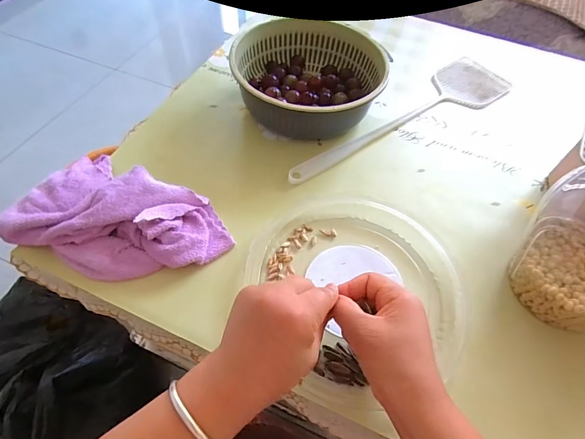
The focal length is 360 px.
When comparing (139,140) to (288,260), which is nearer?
(288,260)

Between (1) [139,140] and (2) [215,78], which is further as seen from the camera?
(2) [215,78]

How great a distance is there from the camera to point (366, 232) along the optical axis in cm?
43.9

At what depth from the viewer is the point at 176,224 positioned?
39.0 cm

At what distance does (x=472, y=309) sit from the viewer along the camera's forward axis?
37.8 centimetres

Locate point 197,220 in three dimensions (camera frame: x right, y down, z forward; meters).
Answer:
(-0.109, 0.001, 0.409)

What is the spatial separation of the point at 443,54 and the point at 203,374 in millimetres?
682

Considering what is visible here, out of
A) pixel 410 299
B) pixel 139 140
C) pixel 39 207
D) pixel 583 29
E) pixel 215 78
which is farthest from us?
pixel 583 29

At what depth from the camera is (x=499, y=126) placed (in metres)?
0.570

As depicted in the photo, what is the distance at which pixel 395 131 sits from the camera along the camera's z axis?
0.549 m

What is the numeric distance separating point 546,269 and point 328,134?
317 millimetres

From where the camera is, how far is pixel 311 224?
1.437 ft

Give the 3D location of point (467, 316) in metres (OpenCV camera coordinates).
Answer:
(0.183, 0.101, 0.373)

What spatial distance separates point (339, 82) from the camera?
566mm

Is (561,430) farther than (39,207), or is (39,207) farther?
(39,207)

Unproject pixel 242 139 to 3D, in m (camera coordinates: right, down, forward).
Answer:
(-0.072, -0.115, 0.513)

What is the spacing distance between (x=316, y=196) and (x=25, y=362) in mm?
574

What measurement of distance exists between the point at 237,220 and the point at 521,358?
337 millimetres

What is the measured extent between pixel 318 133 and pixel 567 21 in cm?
92.0

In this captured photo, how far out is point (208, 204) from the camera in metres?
0.435

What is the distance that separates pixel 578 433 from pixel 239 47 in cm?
59.0

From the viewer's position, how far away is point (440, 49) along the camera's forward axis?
0.679m

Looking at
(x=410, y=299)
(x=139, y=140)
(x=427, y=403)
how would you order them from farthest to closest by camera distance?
(x=139, y=140) → (x=410, y=299) → (x=427, y=403)
